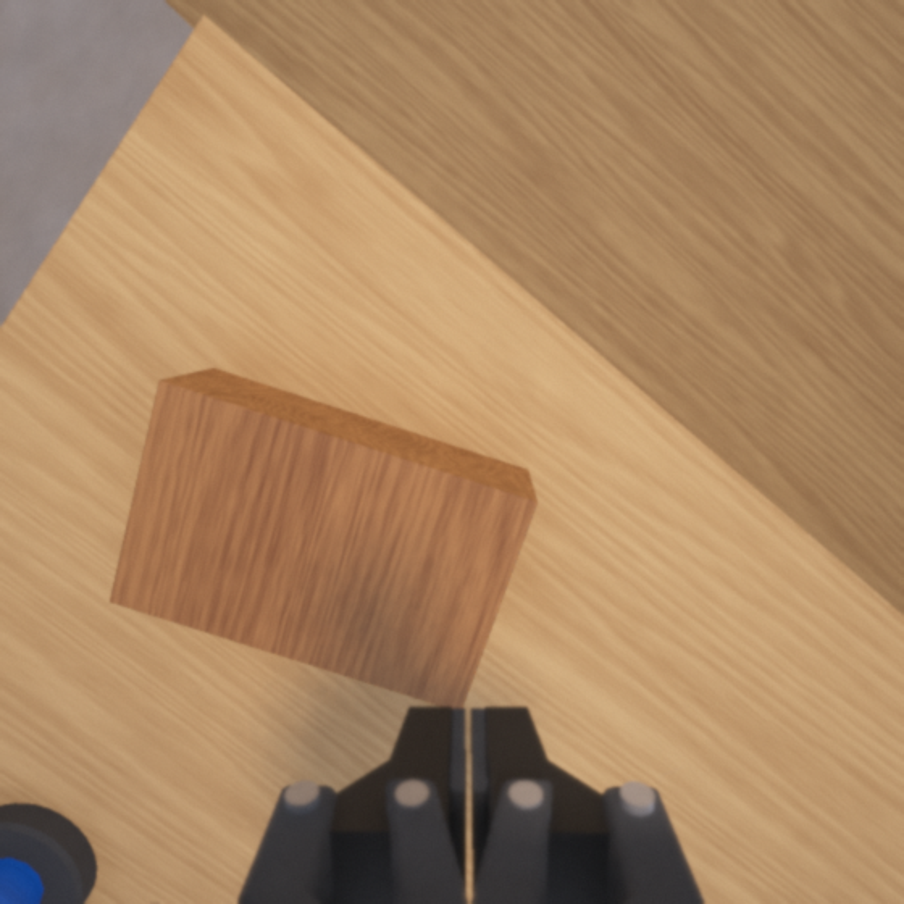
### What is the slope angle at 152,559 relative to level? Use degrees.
0 deg

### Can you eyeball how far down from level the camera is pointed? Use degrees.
78 deg

